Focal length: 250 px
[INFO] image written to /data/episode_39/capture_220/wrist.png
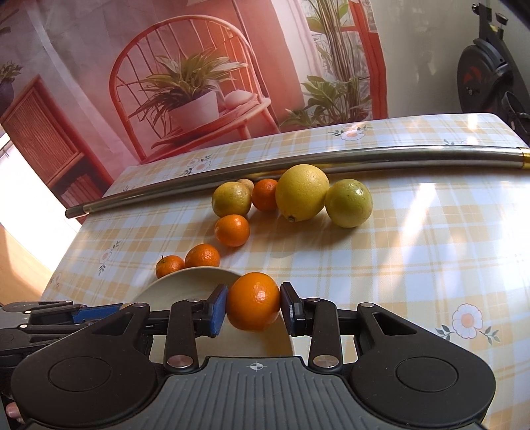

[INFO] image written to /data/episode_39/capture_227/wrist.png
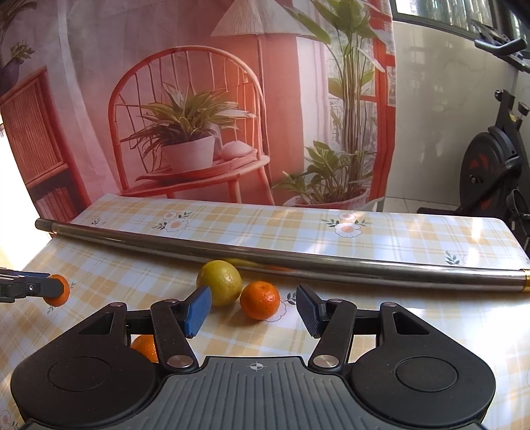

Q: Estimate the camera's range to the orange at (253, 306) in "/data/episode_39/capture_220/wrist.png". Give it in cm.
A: The distance between the camera and the orange at (253, 306) in "/data/episode_39/capture_220/wrist.png" comes out to 11.8 cm.
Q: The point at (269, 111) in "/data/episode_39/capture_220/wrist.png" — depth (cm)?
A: The range from the camera to the point at (269, 111) in "/data/episode_39/capture_220/wrist.png" is 69.9 cm.
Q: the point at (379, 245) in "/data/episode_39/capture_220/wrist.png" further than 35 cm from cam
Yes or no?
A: No
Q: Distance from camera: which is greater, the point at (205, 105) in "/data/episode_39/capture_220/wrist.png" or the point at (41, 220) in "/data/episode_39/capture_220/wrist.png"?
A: Comparing the point at (41, 220) in "/data/episode_39/capture_220/wrist.png" and the point at (205, 105) in "/data/episode_39/capture_220/wrist.png", the more distant object is the point at (41, 220) in "/data/episode_39/capture_220/wrist.png".
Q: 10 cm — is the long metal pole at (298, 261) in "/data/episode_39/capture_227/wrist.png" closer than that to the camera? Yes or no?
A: No
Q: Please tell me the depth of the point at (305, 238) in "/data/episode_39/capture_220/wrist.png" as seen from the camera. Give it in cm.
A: The photo places the point at (305, 238) in "/data/episode_39/capture_220/wrist.png" at a depth of 24.9 cm.
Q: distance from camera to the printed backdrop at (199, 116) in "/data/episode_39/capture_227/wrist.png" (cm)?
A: The distance between the camera and the printed backdrop at (199, 116) in "/data/episode_39/capture_227/wrist.png" comes out to 55.9 cm.
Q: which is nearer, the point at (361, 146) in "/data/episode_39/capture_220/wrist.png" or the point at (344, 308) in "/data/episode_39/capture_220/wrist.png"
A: Looking at the point at (361, 146) in "/data/episode_39/capture_220/wrist.png" and the point at (344, 308) in "/data/episode_39/capture_220/wrist.png", the camera sits closer to the point at (344, 308) in "/data/episode_39/capture_220/wrist.png".
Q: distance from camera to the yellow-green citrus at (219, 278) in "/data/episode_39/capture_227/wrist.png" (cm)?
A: Seen from the camera, the yellow-green citrus at (219, 278) in "/data/episode_39/capture_227/wrist.png" lies at a depth of 23.5 cm.
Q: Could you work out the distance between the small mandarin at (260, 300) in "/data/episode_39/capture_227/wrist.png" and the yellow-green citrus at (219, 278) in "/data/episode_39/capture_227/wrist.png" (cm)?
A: As the crow flies, the small mandarin at (260, 300) in "/data/episode_39/capture_227/wrist.png" to the yellow-green citrus at (219, 278) in "/data/episode_39/capture_227/wrist.png" is 4.5 cm.
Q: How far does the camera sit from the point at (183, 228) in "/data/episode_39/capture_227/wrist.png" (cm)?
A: The z-distance from the camera to the point at (183, 228) in "/data/episode_39/capture_227/wrist.png" is 38.4 cm.
